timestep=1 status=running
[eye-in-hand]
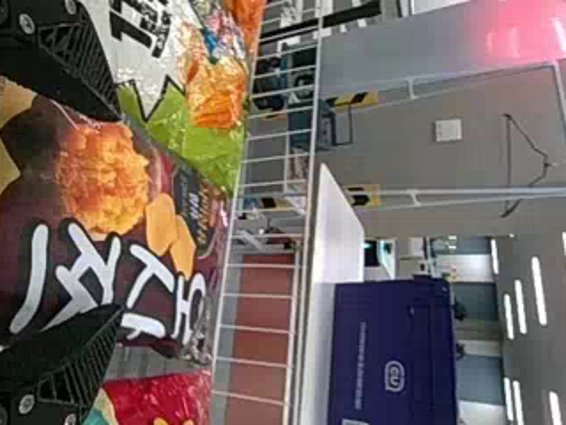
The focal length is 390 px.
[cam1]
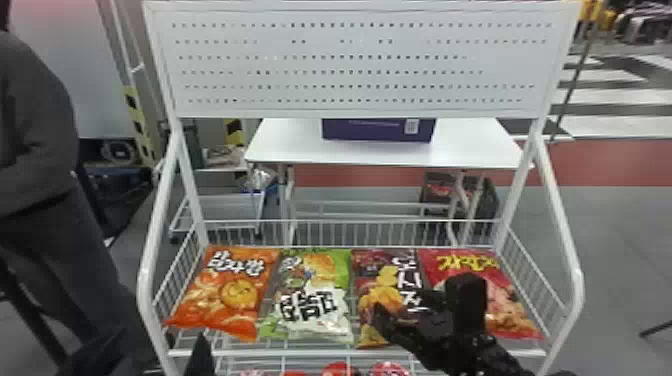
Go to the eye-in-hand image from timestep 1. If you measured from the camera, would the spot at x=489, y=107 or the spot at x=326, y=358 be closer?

the spot at x=326, y=358

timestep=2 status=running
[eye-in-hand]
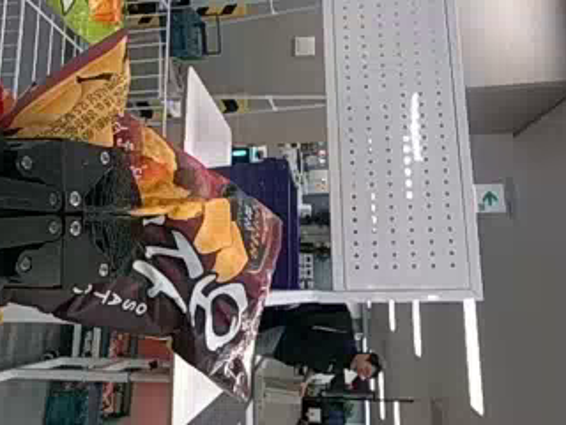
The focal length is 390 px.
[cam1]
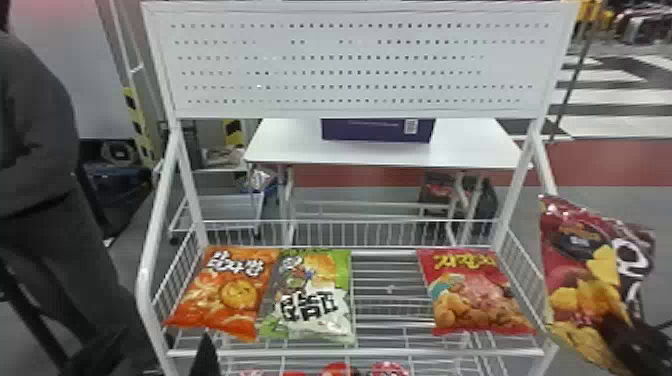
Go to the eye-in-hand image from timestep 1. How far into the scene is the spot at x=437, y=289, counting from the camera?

105.2 centimetres

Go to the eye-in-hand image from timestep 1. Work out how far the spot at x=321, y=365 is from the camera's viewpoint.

104.3 centimetres

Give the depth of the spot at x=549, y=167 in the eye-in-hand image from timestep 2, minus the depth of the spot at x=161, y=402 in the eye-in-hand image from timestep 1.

227.6 centimetres

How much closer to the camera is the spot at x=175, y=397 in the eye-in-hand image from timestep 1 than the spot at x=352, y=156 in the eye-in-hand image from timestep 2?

29.0 centimetres

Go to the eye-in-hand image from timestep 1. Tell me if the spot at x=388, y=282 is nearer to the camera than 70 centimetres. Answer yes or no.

no

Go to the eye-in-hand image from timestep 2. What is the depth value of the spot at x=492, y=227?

306.6 centimetres

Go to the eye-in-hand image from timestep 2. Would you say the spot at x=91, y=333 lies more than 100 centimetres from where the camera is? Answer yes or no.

yes

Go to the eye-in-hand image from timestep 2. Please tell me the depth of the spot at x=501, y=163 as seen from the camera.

304.7 centimetres

